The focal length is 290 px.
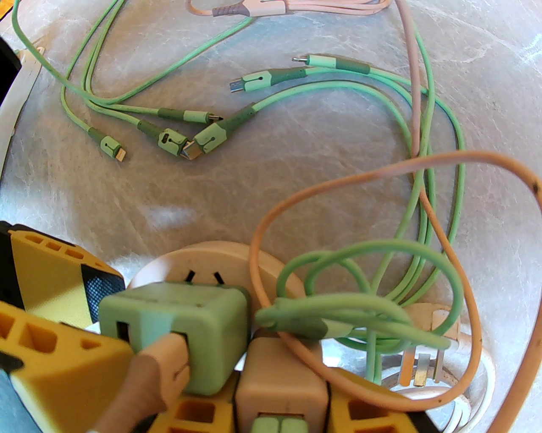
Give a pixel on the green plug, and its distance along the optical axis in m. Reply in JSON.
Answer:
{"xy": [211, 332], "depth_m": 0.065}

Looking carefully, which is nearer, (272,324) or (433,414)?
(272,324)

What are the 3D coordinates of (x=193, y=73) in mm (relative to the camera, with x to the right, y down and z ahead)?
(-44, -89, 137)

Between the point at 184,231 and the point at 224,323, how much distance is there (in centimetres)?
8.1

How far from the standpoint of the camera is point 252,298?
0.10 m

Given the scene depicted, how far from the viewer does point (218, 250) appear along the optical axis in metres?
0.11

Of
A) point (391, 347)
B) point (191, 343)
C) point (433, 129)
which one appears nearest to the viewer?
point (191, 343)

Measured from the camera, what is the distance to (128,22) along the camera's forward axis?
13.9cm

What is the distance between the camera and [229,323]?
7.5cm

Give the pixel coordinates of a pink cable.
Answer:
(382, 173)

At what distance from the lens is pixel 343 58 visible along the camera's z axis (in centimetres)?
12.8

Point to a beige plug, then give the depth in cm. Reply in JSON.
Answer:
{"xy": [280, 381], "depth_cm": 6.5}

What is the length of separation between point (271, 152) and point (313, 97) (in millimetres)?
37

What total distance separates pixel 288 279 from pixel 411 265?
0.219ft

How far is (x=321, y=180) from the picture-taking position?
133mm

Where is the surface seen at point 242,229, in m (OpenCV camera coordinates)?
(-0.014, -0.001, 0.139)

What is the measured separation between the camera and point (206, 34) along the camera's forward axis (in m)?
0.13

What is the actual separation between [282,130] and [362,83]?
0.167 ft

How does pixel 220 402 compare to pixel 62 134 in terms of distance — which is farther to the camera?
pixel 62 134

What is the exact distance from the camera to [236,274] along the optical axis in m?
0.11
